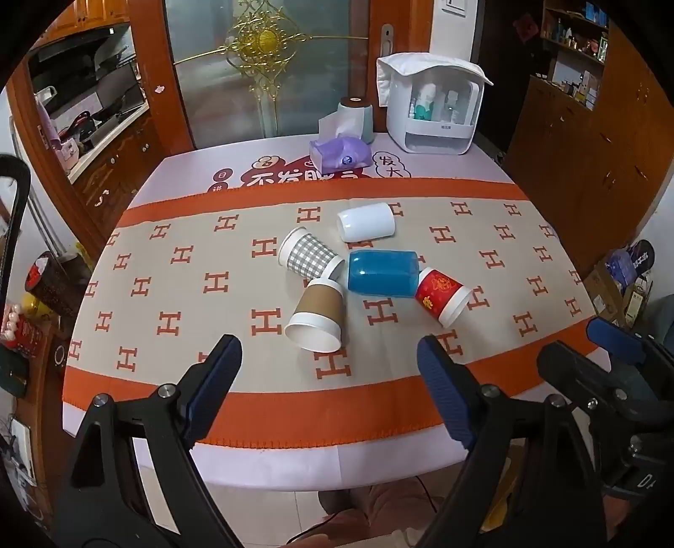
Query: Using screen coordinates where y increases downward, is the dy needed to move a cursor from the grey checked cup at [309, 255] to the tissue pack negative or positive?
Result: Negative.
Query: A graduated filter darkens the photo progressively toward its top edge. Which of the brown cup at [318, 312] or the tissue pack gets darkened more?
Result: The tissue pack.
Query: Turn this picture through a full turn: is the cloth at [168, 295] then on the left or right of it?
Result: Left.
